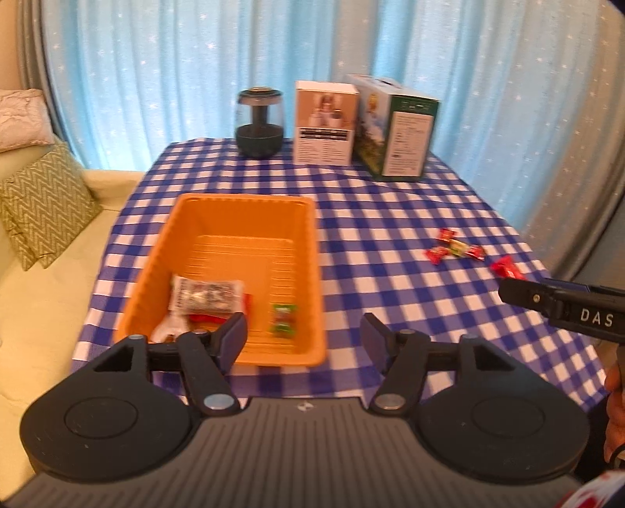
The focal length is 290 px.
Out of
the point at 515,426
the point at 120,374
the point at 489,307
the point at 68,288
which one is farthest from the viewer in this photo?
the point at 68,288

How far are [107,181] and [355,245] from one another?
1.051 meters

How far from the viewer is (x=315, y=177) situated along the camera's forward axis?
617mm

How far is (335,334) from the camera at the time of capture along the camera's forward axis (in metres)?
0.342

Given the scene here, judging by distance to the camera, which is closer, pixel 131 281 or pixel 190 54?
pixel 131 281

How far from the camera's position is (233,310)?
0.311 meters

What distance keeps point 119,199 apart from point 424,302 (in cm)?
115.4

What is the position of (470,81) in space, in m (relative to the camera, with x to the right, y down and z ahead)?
(0.540, -0.536, 0.722)

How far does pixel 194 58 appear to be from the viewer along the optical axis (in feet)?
2.531

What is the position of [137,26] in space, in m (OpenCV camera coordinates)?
(-0.577, -0.761, 0.658)

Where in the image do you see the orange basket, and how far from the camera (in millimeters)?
[188, 219], 424 millimeters

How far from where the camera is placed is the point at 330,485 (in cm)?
3.7

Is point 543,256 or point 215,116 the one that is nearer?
point 215,116

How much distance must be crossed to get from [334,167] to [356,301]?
37.9cm

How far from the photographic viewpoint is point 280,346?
0.325 metres

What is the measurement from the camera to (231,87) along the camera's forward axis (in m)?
0.828

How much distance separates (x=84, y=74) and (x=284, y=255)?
1193 mm

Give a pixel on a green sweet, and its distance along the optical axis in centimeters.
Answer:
(283, 321), 33.9 centimeters

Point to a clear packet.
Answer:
[207, 295]

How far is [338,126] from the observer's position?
60.9 cm
